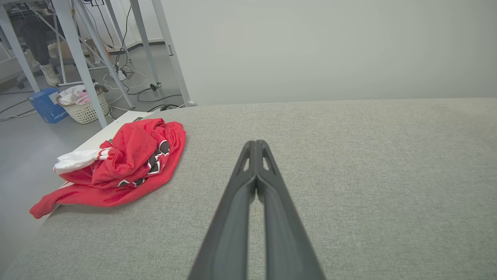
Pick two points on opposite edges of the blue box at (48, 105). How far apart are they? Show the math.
Actual size: about 21.6 cm
Endpoints: (41, 90), (56, 122)
Size in pixels = sqrt((56 - 41)^2 + (122 - 90)^2) = 35 px
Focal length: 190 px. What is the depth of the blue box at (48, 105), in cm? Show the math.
Distance from the camera = focal length * actual size / size in pixels = 190 * 21.6 / 35 = 117.3 cm
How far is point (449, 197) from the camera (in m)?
0.218
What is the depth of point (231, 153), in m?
0.314
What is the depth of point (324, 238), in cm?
20.2
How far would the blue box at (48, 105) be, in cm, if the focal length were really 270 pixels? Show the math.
Distance from the camera = focal length * actual size / size in pixels = 270 * 21.6 / 35 = 166.6 cm
